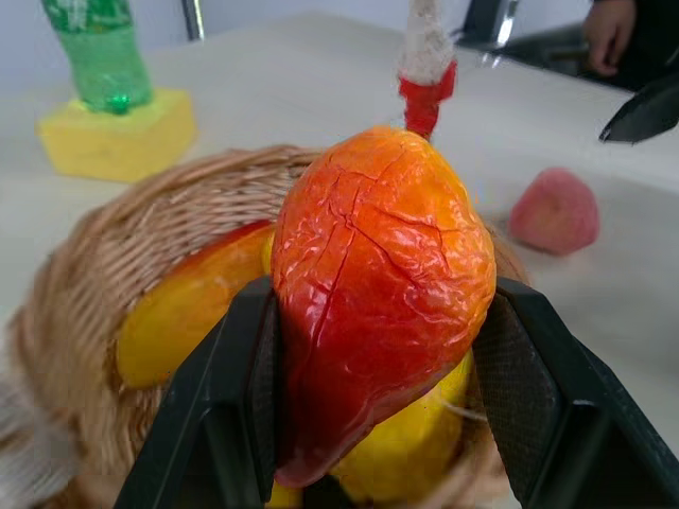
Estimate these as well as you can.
| camera-to-spot at pixel 451,68 distance (cm) | 17.3 |
| camera depth of the spot at pixel 609,383 (cm) | 6.3 |
| camera range to the spot at pixel 546,407 (cm) | 6.3 |
| spatial distance the spot at pixel 82,122 to the spot at pixel 609,383 (cm) | 42.8 |
| depth at the spot at pixel 529,319 (cm) | 7.4 |
| Euclidean distance the spot at pixel 451,68 to the spot at pixel 546,407 (cm) | 15.1 |
| depth at the spot at pixel 82,122 (cm) | 36.4 |
| closer one (the spot at pixel 539,460, the spot at pixel 114,208) | spot at pixel 539,460 |
